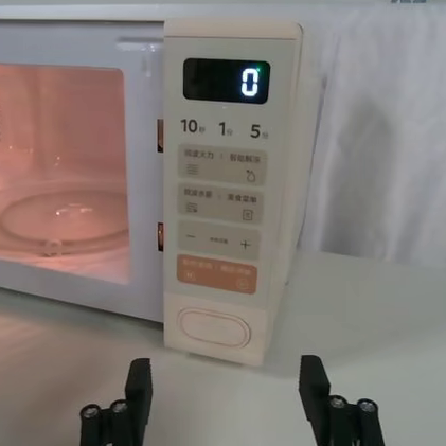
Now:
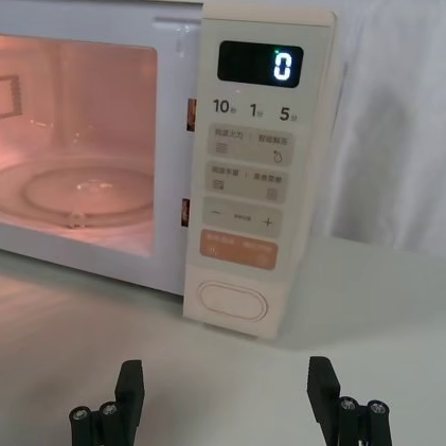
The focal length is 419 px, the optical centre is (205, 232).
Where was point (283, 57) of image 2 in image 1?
[250, 73]
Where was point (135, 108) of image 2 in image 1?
[115, 130]
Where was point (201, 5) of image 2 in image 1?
[163, 23]
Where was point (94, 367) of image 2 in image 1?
[70, 405]
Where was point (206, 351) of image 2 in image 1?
[189, 382]
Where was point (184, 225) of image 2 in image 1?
[161, 249]
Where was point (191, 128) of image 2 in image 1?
[161, 150]
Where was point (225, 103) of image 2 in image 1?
[193, 122]
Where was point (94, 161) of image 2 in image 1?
[75, 185]
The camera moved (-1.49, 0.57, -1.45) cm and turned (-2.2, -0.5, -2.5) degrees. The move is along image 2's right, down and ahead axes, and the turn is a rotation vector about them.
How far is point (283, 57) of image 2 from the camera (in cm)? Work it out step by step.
In image 1: (250, 73)
Lens distortion: small
With the camera's turn undone = (250, 73) rotated by (2.2, 0.5, 2.5) degrees = (262, 56)
Parallax in x = 262 − 283 = -21 px
Pixels from centre = 262 − 205 = 57 px
Depth = (focal length × move right − pixels from centre × move ahead) ÷ parallax = (419 × (-1.49) − 57 × (-1.45)) ÷ (-21) = (-624.31 − (-82.65)) ÷ (-21) = -541.66 ÷ (-21) = 25.8 cm
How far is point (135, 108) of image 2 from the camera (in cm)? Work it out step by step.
In image 1: (115, 130)
Lens distortion: small
With the camera's turn undone = (115, 130) rotated by (2.2, 0.5, 2.5) degrees = (123, 109)
Parallax in x = 123 − 135 = -12 px
Pixels from centre = 123 − 205 = -82 px
Depth = (focal length × move right − pixels from centre × move ahead) ÷ parallax = (419 × (-1.49) − (-82) × (-1.45)) ÷ (-12) = (-624.31 − 118.9) ÷ (-12) = -743.21 ÷ (-12) = 61.9 cm
